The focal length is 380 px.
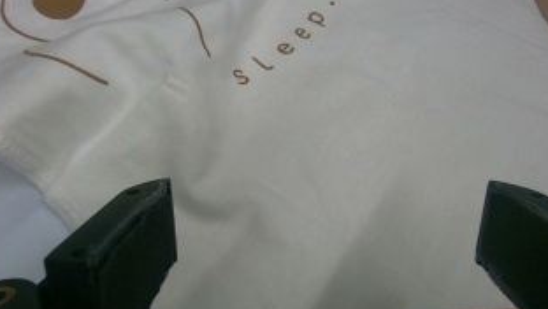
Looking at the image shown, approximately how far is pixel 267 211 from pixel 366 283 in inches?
1.68

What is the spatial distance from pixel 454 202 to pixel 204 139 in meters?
0.103

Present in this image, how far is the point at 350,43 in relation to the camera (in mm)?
193

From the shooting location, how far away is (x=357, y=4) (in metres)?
0.211

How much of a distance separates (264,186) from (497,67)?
0.470 ft

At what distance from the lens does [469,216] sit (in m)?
0.146

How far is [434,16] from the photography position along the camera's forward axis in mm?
210

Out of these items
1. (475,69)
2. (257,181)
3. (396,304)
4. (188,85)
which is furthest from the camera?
(475,69)

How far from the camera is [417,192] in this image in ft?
0.491

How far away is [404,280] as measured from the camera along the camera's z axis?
12.9 cm

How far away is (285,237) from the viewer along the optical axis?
0.134 meters

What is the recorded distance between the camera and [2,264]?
0.394ft

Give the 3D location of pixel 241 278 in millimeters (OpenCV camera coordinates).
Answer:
(-11, 41, 124)

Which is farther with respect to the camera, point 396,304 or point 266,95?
point 266,95

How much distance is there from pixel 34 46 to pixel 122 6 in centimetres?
4.4

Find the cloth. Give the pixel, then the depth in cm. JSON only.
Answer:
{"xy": [343, 183], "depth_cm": 14.8}

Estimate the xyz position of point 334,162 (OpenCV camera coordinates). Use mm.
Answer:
(25, 3, 153)
